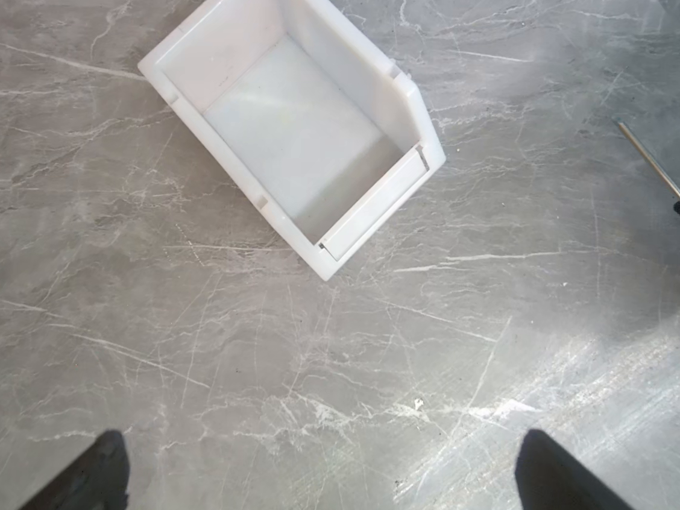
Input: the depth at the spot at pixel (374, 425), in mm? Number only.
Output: 310
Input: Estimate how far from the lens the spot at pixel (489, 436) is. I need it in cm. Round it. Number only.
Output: 31
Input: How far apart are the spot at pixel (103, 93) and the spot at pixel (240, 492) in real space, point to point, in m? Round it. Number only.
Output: 0.33
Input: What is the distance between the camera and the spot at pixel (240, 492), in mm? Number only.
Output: 310
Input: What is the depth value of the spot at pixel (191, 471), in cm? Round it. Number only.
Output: 31
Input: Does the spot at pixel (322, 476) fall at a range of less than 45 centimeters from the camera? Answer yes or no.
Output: Yes
